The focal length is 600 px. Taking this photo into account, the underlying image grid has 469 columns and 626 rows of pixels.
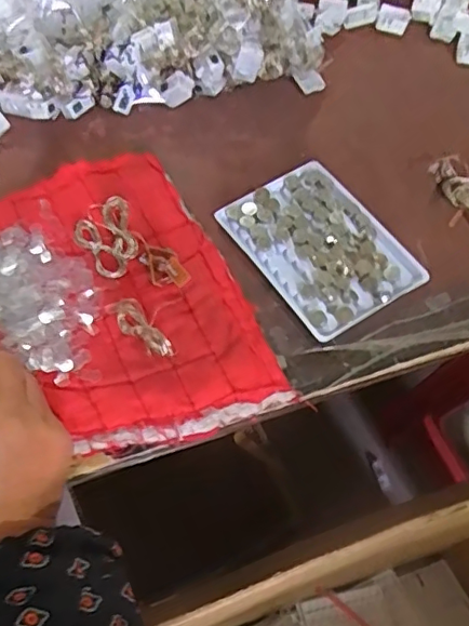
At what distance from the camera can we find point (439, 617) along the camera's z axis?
2.883ft

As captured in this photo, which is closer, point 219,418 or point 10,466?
point 10,466

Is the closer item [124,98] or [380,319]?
[380,319]

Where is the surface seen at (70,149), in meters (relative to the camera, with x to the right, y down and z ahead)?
(-0.138, -0.134, 0.505)

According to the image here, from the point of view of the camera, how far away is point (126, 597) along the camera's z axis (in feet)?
1.04

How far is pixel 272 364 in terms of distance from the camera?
15.58 inches

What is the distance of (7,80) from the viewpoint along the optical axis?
511 mm

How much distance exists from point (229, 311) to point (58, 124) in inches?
9.07

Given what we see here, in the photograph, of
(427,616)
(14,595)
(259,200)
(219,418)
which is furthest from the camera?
(427,616)

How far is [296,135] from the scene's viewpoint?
49.9cm

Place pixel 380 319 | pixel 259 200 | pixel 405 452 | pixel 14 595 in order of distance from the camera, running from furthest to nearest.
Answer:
1. pixel 405 452
2. pixel 259 200
3. pixel 380 319
4. pixel 14 595

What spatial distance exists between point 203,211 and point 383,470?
0.80 metres

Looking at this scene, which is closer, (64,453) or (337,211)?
(64,453)

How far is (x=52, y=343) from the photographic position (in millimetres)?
391

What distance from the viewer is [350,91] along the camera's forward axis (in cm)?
53.1

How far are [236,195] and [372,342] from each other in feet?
0.51

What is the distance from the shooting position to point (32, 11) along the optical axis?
0.49m

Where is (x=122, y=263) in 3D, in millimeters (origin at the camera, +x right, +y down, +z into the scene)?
(-80, -34, 427)

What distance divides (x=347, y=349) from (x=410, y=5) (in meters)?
0.34

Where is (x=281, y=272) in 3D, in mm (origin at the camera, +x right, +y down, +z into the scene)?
(32, -26, 438)

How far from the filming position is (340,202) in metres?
0.47

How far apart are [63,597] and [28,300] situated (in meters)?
0.20

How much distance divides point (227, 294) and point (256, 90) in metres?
0.19
